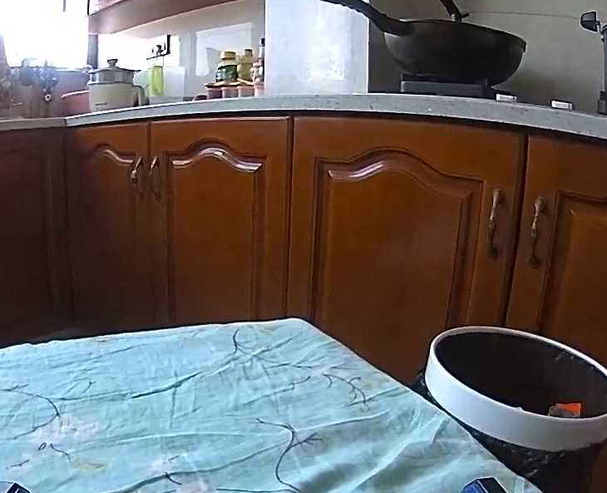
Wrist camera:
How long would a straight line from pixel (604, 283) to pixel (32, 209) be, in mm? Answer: 1525mm
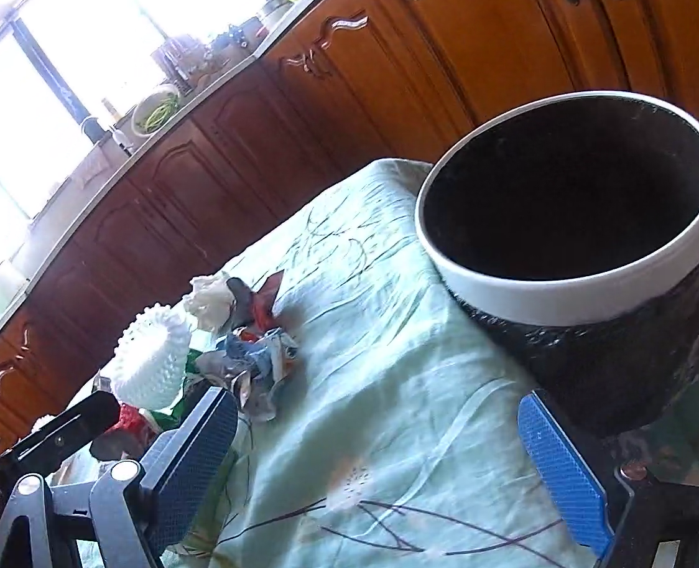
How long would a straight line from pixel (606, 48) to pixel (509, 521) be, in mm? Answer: 565mm
